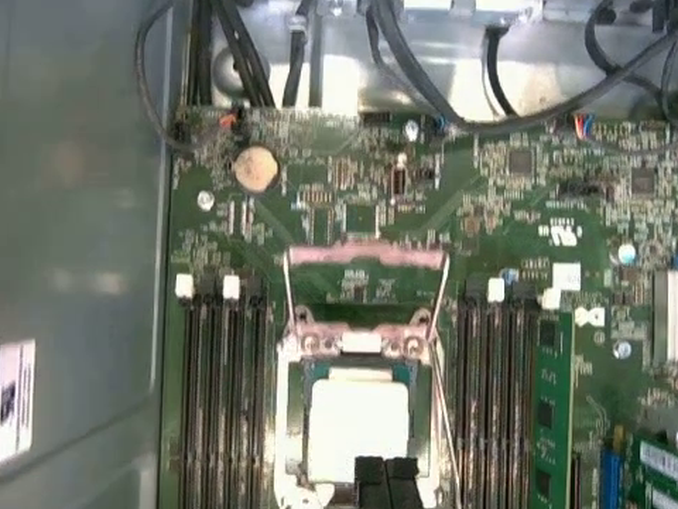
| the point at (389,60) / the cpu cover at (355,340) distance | 13.8 centimetres |
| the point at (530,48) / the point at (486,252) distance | 10.7 centimetres |
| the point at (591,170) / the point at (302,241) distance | 13.9 centimetres |
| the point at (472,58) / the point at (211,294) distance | 17.0 centimetres |
